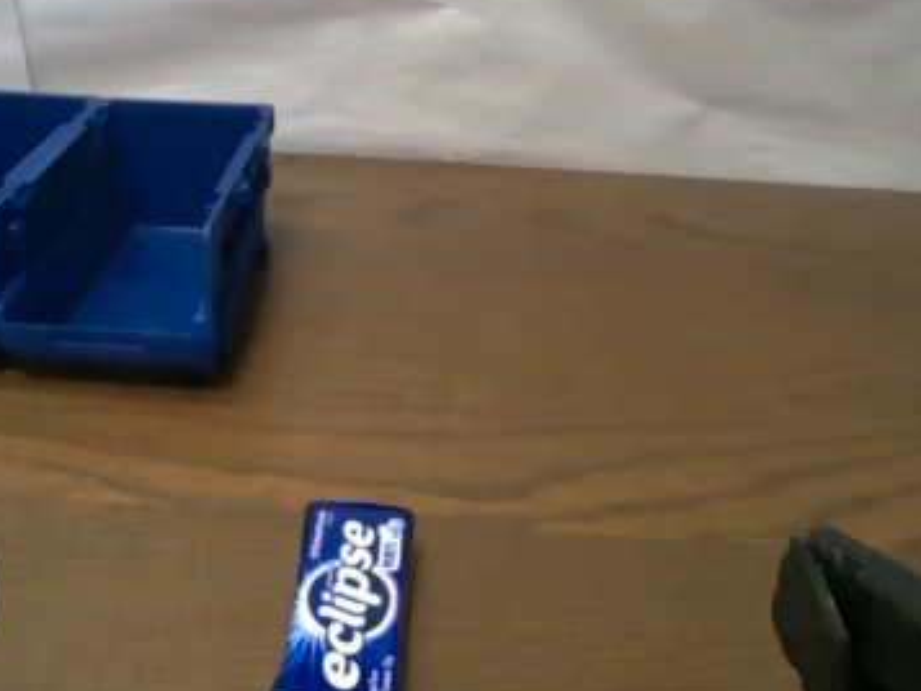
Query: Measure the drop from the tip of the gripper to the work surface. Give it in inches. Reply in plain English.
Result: The fingertips are 7 inches off the work surface.
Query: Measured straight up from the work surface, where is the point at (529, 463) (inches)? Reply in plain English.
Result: Measured up from the work surface, the point at (529, 463) is at 0 inches.
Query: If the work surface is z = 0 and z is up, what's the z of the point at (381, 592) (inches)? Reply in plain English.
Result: Measured up from the work surface, the point at (381, 592) is at 1 inch.
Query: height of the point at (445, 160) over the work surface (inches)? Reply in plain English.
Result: The point at (445, 160) is 0 inches above the work surface.
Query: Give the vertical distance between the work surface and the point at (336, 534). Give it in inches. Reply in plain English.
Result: The point at (336, 534) is 1 inch above the work surface.
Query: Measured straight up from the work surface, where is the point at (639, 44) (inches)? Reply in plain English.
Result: Measured up from the work surface, the point at (639, 44) is at 4 inches.
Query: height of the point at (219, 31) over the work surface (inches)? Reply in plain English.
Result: The point at (219, 31) is 3 inches above the work surface.
